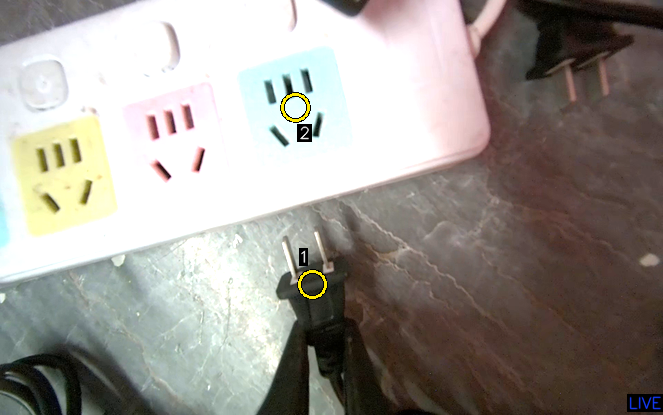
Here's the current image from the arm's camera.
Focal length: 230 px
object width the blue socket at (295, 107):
34 millimeters
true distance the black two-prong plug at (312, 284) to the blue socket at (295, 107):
57 millimeters
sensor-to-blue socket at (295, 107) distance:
78 millimeters
